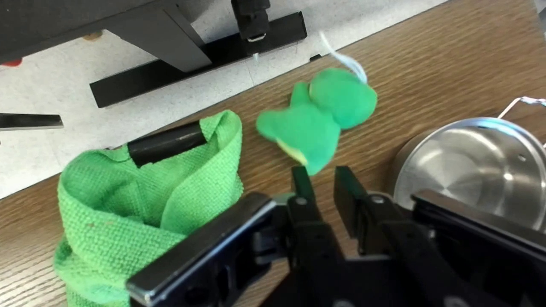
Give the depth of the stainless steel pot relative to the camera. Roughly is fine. 202 mm
